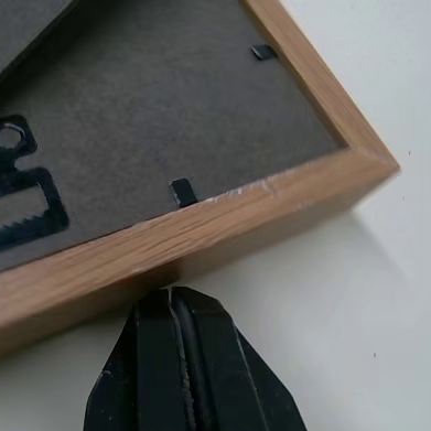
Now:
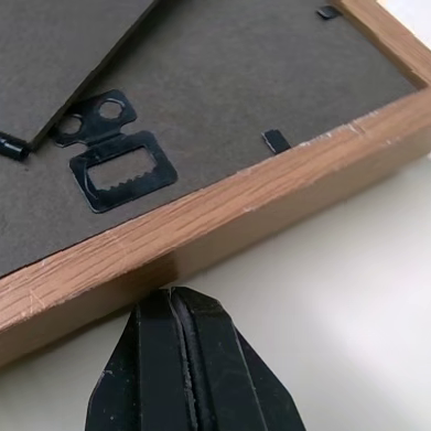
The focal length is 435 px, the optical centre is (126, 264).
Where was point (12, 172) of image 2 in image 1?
moved
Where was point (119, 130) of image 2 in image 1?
moved
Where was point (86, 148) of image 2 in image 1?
moved
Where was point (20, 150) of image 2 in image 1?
moved
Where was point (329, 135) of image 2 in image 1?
moved
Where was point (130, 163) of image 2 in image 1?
moved
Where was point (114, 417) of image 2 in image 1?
on the gripper
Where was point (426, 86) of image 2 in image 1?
moved
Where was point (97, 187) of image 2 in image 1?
moved
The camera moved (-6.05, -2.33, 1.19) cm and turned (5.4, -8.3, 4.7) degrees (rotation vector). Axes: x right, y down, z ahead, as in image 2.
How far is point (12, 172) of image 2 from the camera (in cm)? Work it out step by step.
Same point in image 1: it moved, so can't triangulate
Depth ≈ 9.4 cm
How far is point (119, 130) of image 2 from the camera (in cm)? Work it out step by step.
Same point in image 1: it moved, so can't triangulate
Depth ≈ 10.0 cm
